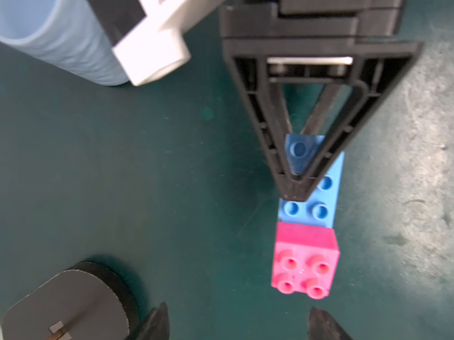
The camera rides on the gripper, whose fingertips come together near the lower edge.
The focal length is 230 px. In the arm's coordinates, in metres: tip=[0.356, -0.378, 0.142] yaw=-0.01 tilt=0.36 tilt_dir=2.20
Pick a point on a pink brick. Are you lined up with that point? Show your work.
Pink brick: pixel (304, 268)
Where the gripper would land: (269, 226)
Error right in the picture ≈ 0.028 m
Error up in the picture ≈ 0.011 m, ignoring height (the point only appears below the landing spot because of the viewpoint)
Picture right, in the arm's axes = (cos(yaw), sin(yaw)) = (cos(-0.01), sin(-0.01)) = (1.000, -0.010)
Picture up, in the arm's axes = (-sin(yaw), cos(yaw)) = (0.010, 1.000)
Move = error right × picture right + error up × picture up = 0.028 × (1.000, -0.010) + 0.011 × (0.010, 1.000) = (0.028, 0.011) m
Target = tip + move = (0.356, -0.378) + (0.028, 0.011) = (0.384, -0.367) m
Distance to move = √(0.028² + 0.011²) = 0.030 m
Lined up (within 0.02 m)? 0.030 ≥ 0.02, so no
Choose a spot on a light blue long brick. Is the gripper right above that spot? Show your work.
Light blue long brick: pixel (307, 208)
Where the gripper would land: (269, 226)
Error right in the picture ≈ 0.030 m
Error up in the picture ≈ 0.037 m
Picture right, in the arm's axes = (cos(yaw), sin(yaw)) = (cos(-0.01), sin(-0.01)) = (1.000, -0.010)
Picture up, in the arm's axes = (-sin(yaw), cos(yaw)) = (0.010, 1.000)
Move = error right × picture right + error up × picture up = 0.030 × (1.000, -0.010) + 0.037 × (0.010, 1.000) = (0.030, 0.037) m
Target = tip + move = (0.356, -0.378) + (0.030, 0.037) = (0.386, -0.341) m
Distance to move = √(0.030² + 0.037²) = 0.048 m
Lined up (within 0.02 m)? 0.048 ≥ 0.02, so no
